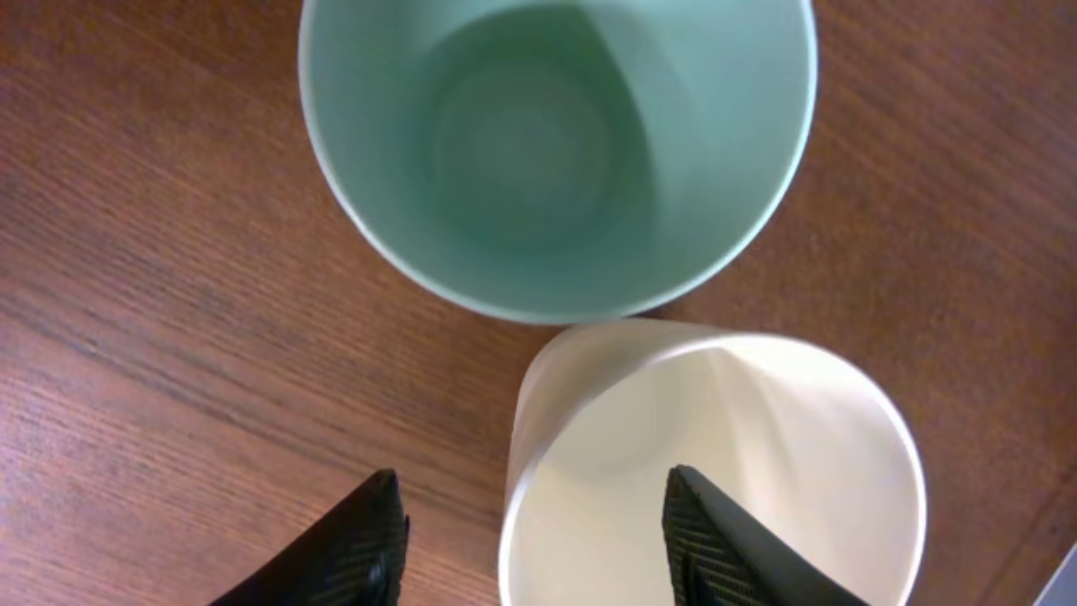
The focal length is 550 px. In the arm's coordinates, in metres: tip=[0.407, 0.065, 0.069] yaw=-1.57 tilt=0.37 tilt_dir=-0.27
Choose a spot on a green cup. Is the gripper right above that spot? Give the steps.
Green cup: at (559, 140)
Spot straight below the gripper: (511, 386)
Error right in the image ≈ 0.013 m
Error up in the image ≈ 0.075 m
Image right, in the arm's axes = (cos(yaw), sin(yaw)) = (cos(-1.57), sin(-1.57)) = (0.001, -1.000)
Image up, in the arm's axes = (-sin(yaw), cos(yaw)) = (1.000, 0.001)
Move = error right × image right + error up × image up = 0.013 × (0.001, -1.000) + 0.075 × (1.000, 0.001) = (0.075, -0.013) m
Target = tip + move = (0.407, 0.065) + (0.075, -0.013) = (0.482, 0.052) m
Distance to move = √(0.075² + (-0.013)²) = 0.076 m
Lined up (within 0.02 m)? 0.076 ≥ 0.02, so no
